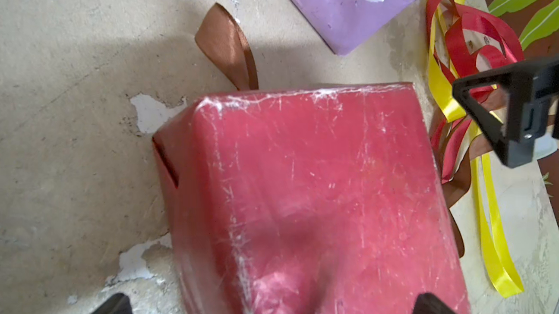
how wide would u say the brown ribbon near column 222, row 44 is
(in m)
0.026 m
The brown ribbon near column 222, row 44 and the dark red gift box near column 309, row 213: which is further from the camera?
the brown ribbon
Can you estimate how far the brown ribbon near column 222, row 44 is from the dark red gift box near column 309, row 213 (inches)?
4.3 in
